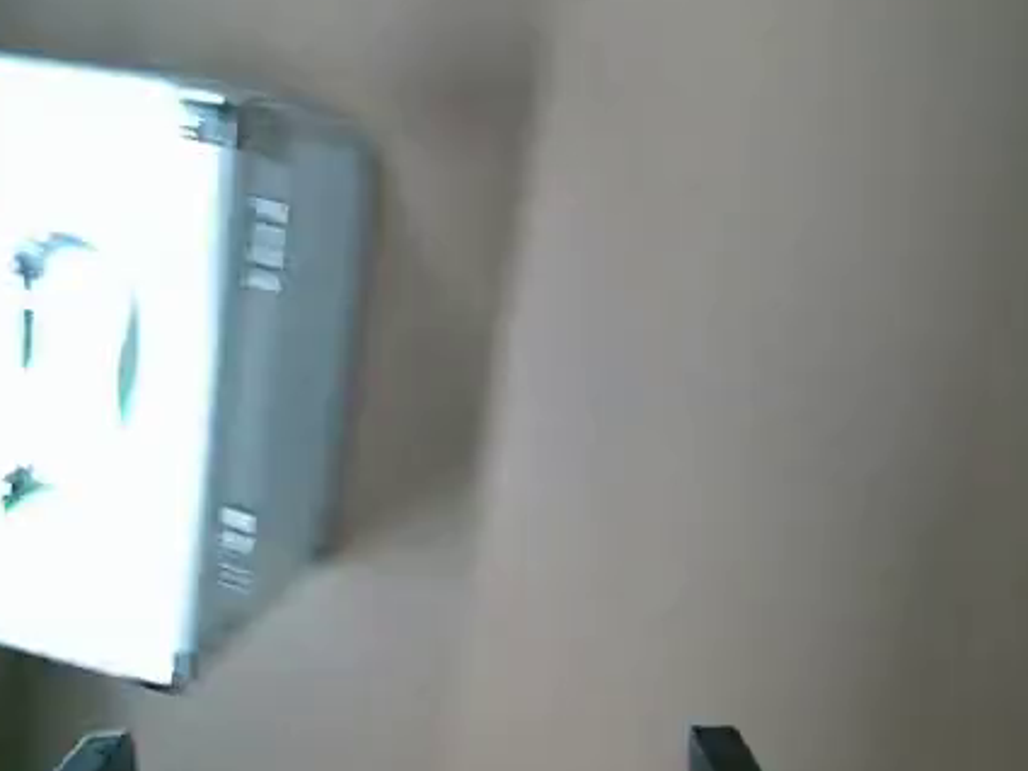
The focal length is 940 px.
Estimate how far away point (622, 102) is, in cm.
45.7
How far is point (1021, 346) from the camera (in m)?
0.438
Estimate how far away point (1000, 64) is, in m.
0.420
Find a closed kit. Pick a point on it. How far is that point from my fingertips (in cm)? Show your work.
Where the fingertips would meet: pixel (421, 738), depth: about 15.6 cm
Closed kit: pixel (93, 356), depth: about 36.8 cm
Forward = object depth - fingertip depth = 36.8 - 15.6 = 21.2 cm
Right of the fingertips: about -14.1 cm
Down from the fingertips: about -7.6 cm
Straight-line distance = sqrt(forward^2 + right^2 + down^2) = sqrt(21.2^2 + (-14.1)^2 + (-7.6)^2) = 26.6 cm
